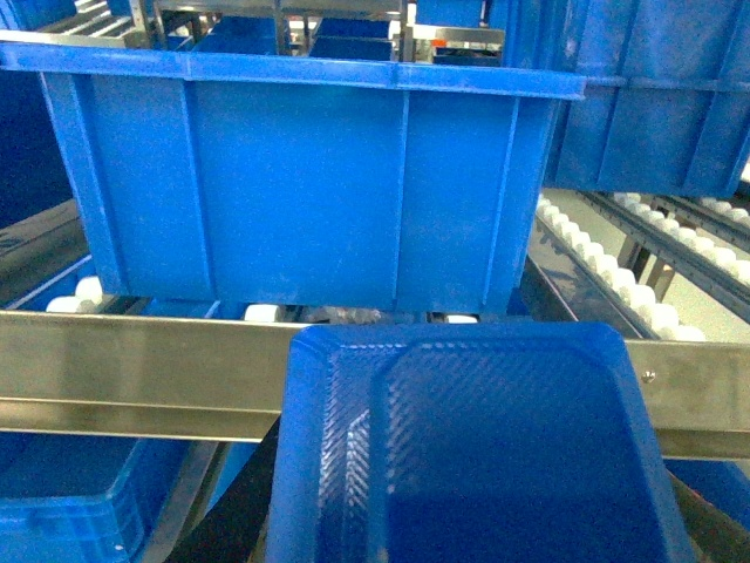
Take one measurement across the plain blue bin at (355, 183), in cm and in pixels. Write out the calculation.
Real size ~ 30.1 cm
Opposite edges: (68, 169), (537, 193)
Size in pixels = sqrt((537 - 68)**2 + (193 - 169)**2) = 470 px
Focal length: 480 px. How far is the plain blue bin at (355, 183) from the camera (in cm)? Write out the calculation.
Depth = focal length * real size / size in pixels = 480 * 30.1 / 470 = 30.7 cm
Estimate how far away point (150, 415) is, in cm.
31.5
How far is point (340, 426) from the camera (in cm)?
6.9
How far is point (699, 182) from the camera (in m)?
0.73
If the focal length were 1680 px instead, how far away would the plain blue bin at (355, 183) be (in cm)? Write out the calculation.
Depth = focal length * real size / size in pixels = 1680 * 30.1 / 470 = 107.6 cm
